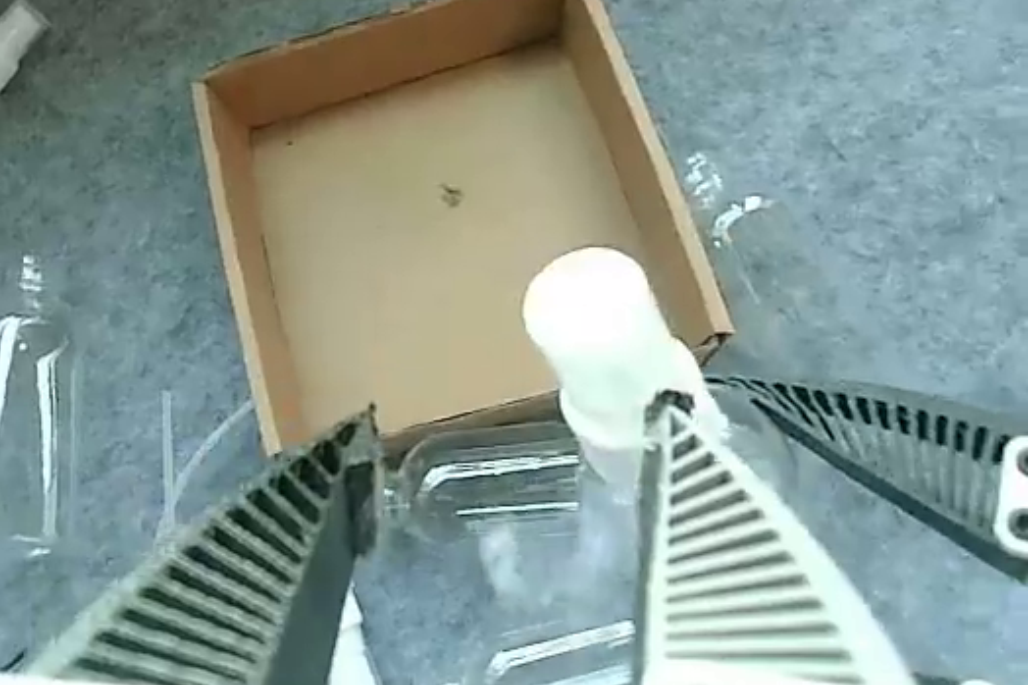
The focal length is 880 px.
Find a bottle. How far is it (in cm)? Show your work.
Position in the image: (28, 442)
Edges: (14, 554), (46, 281)
Span in the image = sqrt((46 - 14)^2 + (554 - 281)^2) = 275 px
Physical span ≈ 10.7 cm
Distance = focal length * physical span / span in the image = 880 * 10.7 / 275 = 34.2 cm
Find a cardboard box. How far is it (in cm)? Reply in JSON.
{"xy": [407, 158], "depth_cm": 35.7}
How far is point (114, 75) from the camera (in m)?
0.395
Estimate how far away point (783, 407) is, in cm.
17.8
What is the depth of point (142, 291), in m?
0.356
